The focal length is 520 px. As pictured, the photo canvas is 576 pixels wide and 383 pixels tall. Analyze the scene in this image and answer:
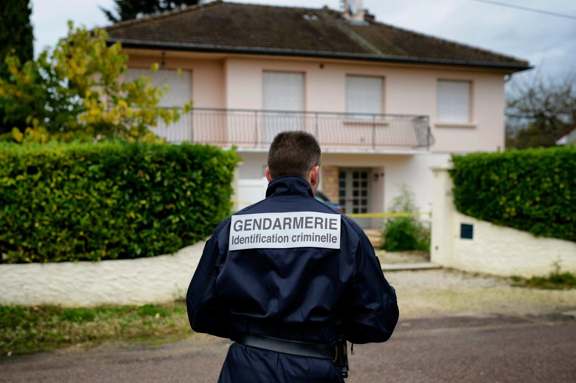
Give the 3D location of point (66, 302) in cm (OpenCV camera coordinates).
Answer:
(-315, 158, 741)

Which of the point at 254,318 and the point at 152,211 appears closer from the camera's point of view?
the point at 254,318

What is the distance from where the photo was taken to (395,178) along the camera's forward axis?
19.6 m

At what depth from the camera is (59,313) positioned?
704 cm

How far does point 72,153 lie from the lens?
24.0 ft

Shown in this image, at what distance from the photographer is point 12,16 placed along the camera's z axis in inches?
494

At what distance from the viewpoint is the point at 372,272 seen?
92.7 inches

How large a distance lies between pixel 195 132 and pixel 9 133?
9103 millimetres

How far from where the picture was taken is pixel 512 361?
5465 millimetres

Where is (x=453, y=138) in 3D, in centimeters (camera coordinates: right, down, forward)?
(640, -204, 2023)

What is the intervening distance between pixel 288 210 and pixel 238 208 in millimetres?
6336

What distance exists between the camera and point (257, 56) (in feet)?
58.5

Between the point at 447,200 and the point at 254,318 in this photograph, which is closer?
the point at 254,318

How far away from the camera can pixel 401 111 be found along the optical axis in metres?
19.7

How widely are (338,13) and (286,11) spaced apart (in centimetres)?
260

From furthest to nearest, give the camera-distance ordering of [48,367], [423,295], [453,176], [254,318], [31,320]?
[453,176]
[423,295]
[31,320]
[48,367]
[254,318]

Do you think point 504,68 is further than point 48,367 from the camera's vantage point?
Yes

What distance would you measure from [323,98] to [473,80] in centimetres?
621

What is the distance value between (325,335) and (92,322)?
5271 millimetres

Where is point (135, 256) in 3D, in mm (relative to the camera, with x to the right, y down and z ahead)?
(-2244, 958, 7676)

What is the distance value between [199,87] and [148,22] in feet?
9.81

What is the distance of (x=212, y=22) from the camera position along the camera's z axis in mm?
19500

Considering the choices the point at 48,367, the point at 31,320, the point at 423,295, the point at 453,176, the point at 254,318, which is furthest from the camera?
the point at 453,176
